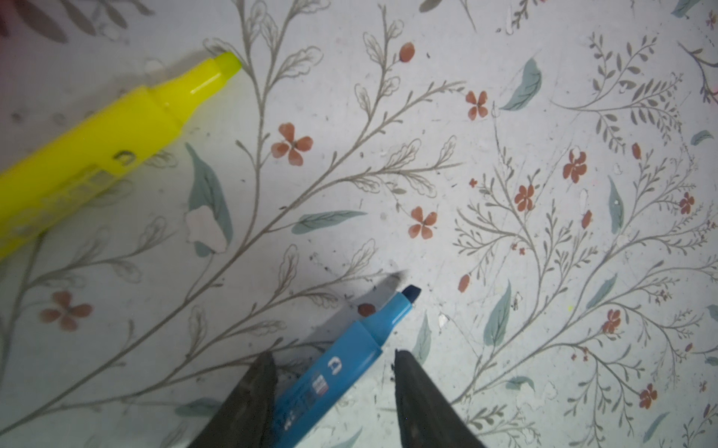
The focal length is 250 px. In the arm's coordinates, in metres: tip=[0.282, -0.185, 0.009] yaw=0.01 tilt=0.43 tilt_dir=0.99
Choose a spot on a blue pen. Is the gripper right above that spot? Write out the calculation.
Blue pen: pixel (341, 364)
Where the gripper would land: (336, 366)
Error right in the image ≈ 0.001 m
Error up in the image ≈ 0.002 m
Image right, in the arm's axes = (cos(yaw), sin(yaw)) = (cos(0.01), sin(0.01)) = (1.000, 0.010)
Image up, in the arm's axes = (-sin(yaw), cos(yaw)) = (-0.010, 1.000)
Move = error right × image right + error up × image up = 0.001 × (1.000, 0.010) + 0.002 × (-0.010, 1.000) = (0.001, 0.002) m
Goal = tip + move = (0.282, -0.185) + (0.001, 0.002) = (0.283, -0.183) m
Length of the move = √(0.001² + 0.002²) = 0.002 m
Lined up (within 0.02 m)? 0.002 < 0.02, so yes
